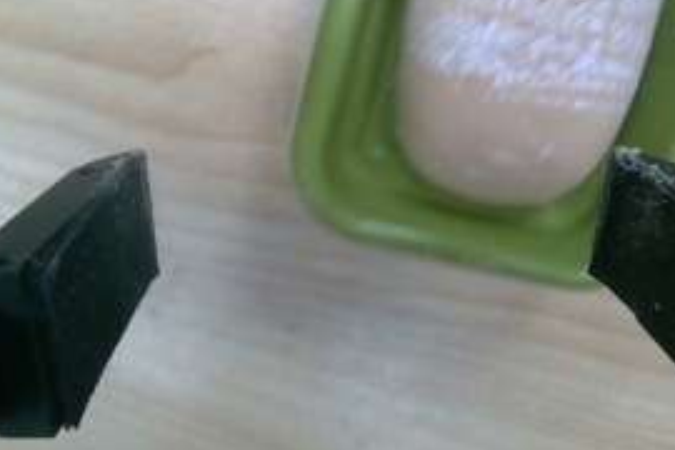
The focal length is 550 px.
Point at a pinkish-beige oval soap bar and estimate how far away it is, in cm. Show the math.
Pixel: (533, 1)
Endpoints: (407, 9), (648, 42)
Size in pixels = √((648 − 407)² + (42 − 9)²) = 243 px
Actual size ≈ 5.4 cm
Depth = focal length × actual size ÷ size in pixels = 550 × 5.4 ÷ 243 = 12.2 cm
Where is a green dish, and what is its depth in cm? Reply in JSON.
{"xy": [366, 191], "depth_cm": 13.2}
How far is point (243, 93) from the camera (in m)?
0.152
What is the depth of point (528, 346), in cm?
17.6
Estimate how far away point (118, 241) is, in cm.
8.5
